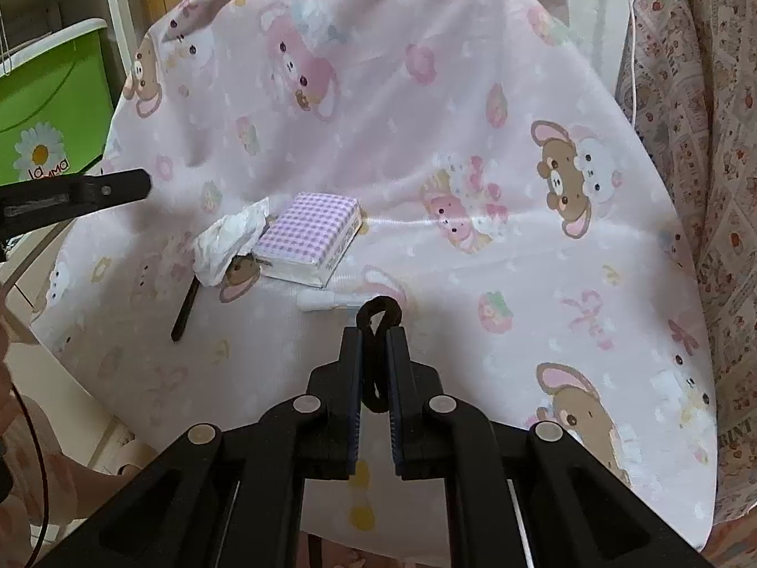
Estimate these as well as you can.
Query: Moving the crumpled white tissue away from the photo's centre by pulling: which side is the puller on, left or right?
Result: left
Query: Where would you grab the crumpled white tissue, its right or left side, to pull it in toward the middle of the image?
Result: right
